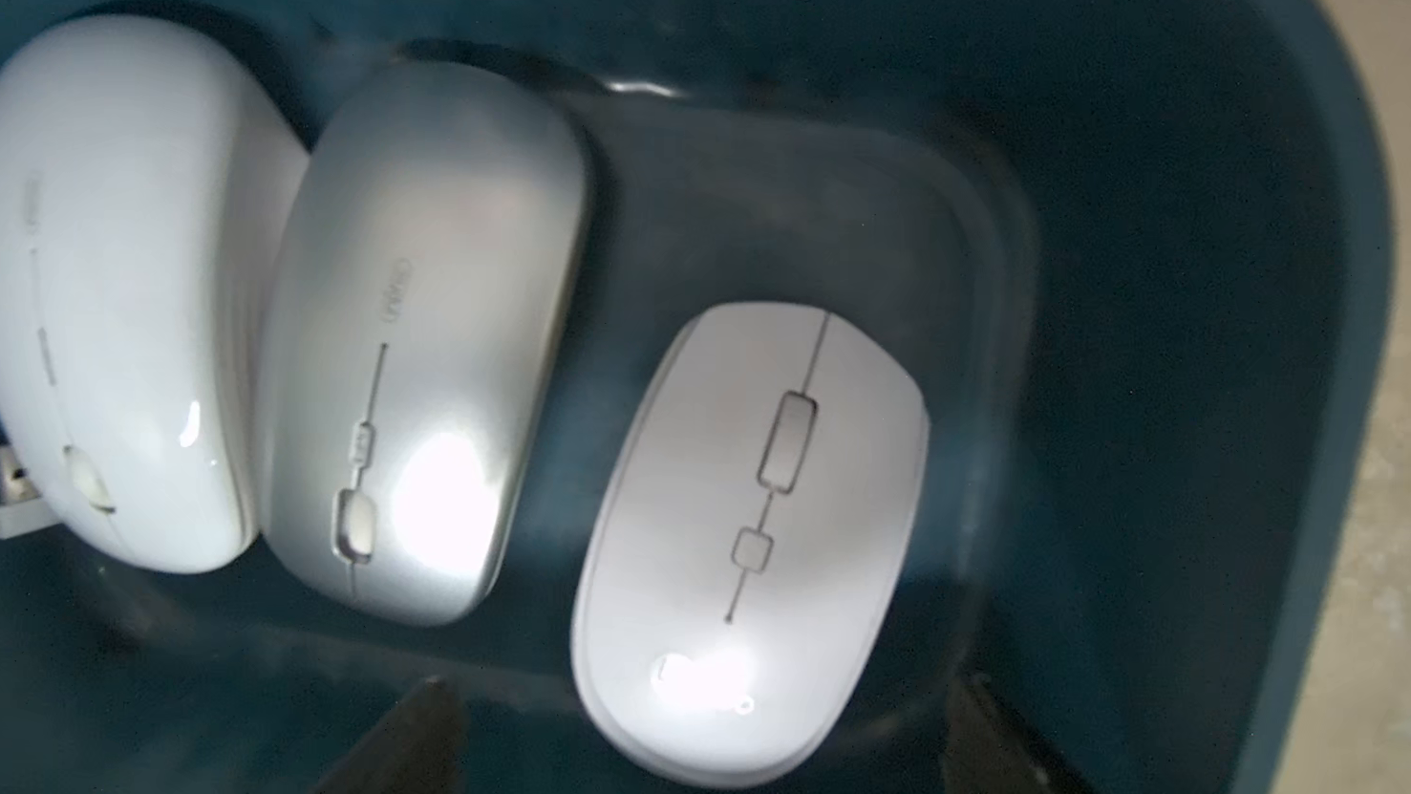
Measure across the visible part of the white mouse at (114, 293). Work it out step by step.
Actual size ≈ 9.8 cm
Edge pixels: (81, 536), (152, 19)
Apparent size = sqrt((152 - 81)^2 + (536 - 19)^2) = 522 px
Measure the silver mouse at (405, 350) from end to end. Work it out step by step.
Actual size ≈ 10.2 cm
Edge pixels: (341, 601), (477, 69)
Apparent size = sqrt((477 - 341)^2 + (601 - 69)^2) = 549 px
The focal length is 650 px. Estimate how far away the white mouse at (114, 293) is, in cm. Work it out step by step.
Depth = focal length * actual size / apparent size = 650 * 9.8 / 522 = 12.2 cm
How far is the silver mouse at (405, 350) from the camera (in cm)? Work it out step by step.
Depth = focal length * actual size / apparent size = 650 * 10.2 / 549 = 12.1 cm
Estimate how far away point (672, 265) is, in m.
0.14
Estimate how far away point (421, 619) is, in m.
0.13
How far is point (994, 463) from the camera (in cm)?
14.3
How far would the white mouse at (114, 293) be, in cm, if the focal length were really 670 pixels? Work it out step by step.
Depth = focal length * actual size / apparent size = 670 * 9.8 / 522 = 12.6 cm
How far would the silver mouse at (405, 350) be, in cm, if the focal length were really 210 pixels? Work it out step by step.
Depth = focal length * actual size / apparent size = 210 * 10.2 / 549 = 3.9 cm
